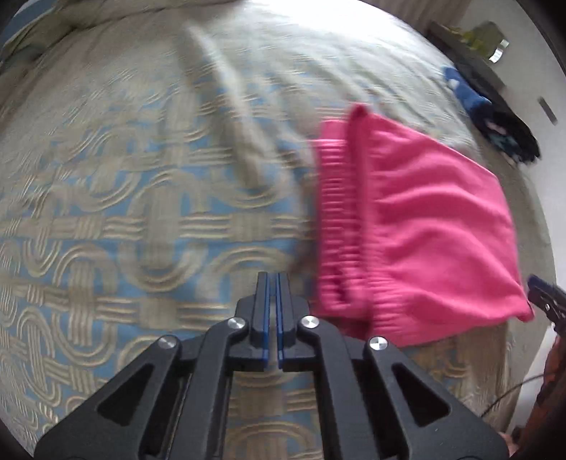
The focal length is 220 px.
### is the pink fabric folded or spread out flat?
Folded

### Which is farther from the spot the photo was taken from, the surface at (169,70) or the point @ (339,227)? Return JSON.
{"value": "surface at (169,70)"}

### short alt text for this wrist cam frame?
Pink cloth on a patterned bedspread

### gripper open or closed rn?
The gripper looks nearly closed, with the fingertips almost touching.

